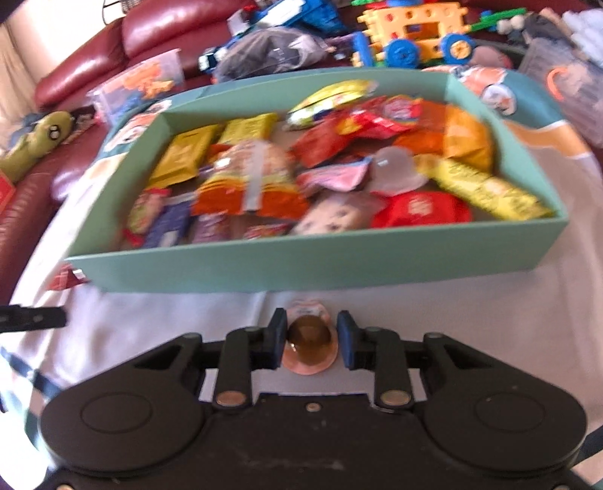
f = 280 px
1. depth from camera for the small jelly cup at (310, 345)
5.1 in
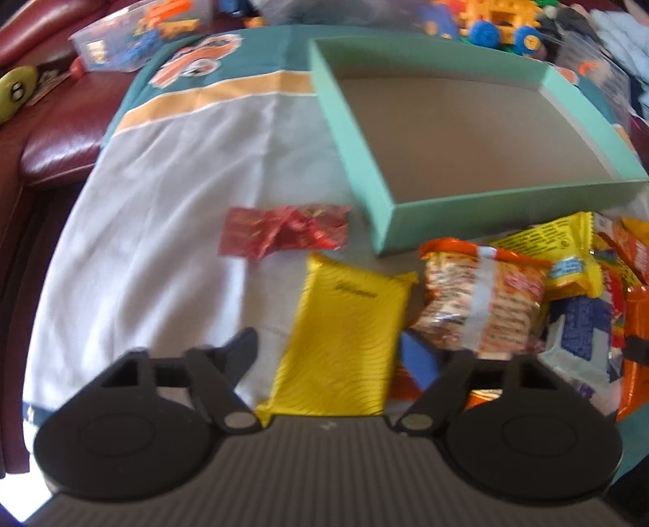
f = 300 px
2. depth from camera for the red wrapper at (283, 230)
7.1 in
